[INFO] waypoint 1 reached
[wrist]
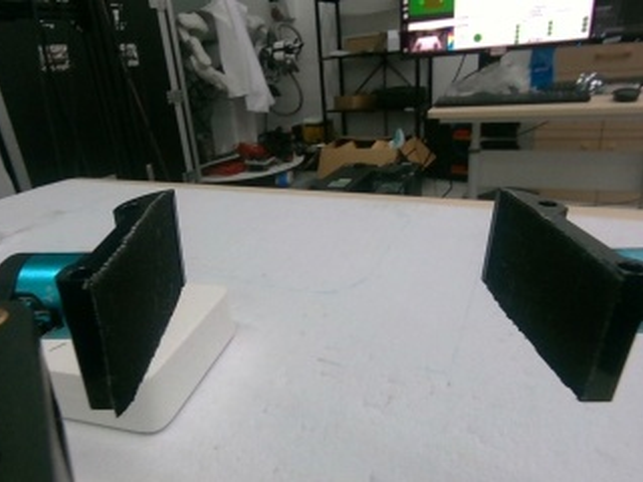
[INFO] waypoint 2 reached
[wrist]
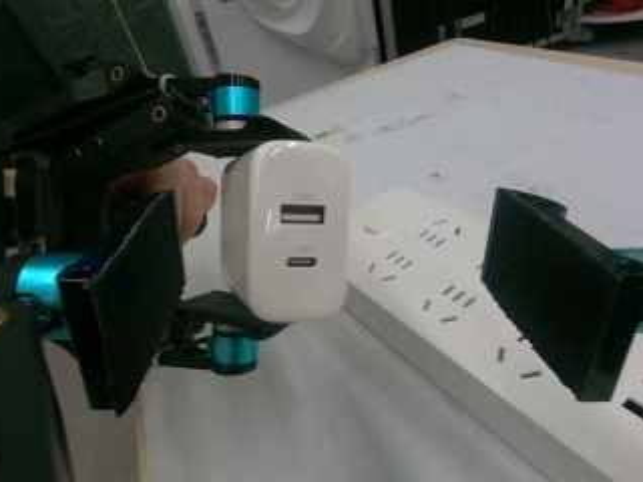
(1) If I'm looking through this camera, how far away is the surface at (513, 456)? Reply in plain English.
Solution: It's 17.9 centimetres away.
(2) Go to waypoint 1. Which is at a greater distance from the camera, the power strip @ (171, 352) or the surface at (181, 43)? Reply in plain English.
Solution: The farther one is the surface at (181, 43).
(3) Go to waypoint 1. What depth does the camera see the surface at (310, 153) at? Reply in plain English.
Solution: 337.1 centimetres, roughly.
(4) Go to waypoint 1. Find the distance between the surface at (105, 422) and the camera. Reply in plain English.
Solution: It's 19.3 centimetres away.
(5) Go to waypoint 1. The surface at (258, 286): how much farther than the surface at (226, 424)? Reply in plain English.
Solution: I'd say 11.9 centimetres.
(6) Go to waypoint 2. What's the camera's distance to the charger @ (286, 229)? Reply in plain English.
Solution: 11.1 centimetres from the camera.
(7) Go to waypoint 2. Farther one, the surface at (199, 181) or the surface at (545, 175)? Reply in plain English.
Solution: The surface at (545, 175) is the more distant one.
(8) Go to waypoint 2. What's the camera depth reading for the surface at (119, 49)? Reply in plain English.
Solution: That's 197.7 centimetres.
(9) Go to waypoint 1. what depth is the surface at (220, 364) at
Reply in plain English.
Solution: Approximately 23.4 centimetres.
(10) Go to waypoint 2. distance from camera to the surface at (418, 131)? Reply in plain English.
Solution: 44.5 centimetres, roughly.
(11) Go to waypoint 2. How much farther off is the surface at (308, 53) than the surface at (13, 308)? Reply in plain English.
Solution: Just about 180.0 centimetres.
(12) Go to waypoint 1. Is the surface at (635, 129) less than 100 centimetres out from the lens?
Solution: nope
